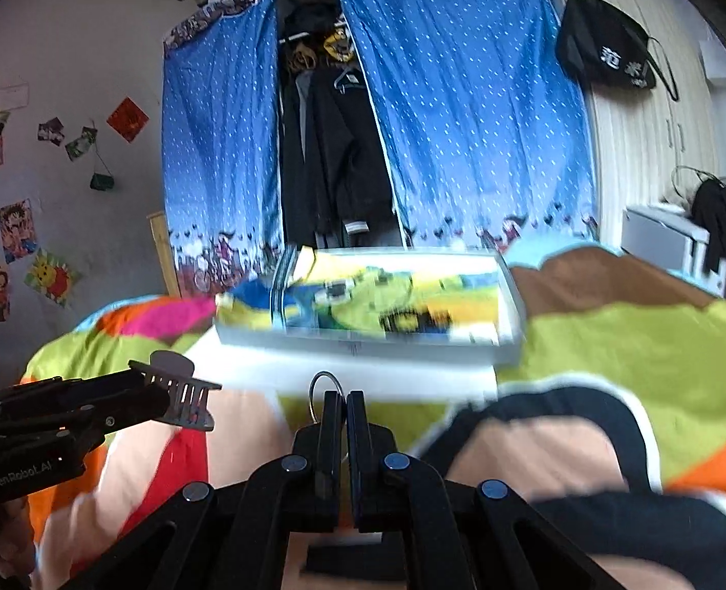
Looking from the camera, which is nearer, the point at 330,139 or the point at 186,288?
the point at 330,139

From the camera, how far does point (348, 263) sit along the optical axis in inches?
20.93

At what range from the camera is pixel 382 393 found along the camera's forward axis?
270mm

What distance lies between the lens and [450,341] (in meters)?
0.267

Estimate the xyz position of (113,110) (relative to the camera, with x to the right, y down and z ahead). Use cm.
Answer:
(-191.5, -153.6, 157.1)

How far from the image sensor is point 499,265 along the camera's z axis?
44.1 centimetres

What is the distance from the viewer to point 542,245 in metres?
0.483

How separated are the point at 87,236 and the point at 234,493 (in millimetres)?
2455

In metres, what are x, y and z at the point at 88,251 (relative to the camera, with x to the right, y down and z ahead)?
(-1.907, -0.359, 1.568)

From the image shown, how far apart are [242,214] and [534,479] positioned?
1.153 m

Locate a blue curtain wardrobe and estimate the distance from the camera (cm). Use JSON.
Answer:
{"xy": [459, 117], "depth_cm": 81.1}

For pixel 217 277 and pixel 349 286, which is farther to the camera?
pixel 217 277

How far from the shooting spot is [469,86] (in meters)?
0.761

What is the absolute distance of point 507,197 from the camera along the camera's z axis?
0.830 metres

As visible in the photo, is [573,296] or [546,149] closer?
[573,296]

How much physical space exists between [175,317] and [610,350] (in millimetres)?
730

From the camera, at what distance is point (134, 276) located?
197.3cm

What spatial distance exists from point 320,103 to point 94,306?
2022mm

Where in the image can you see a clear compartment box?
(372, 343)
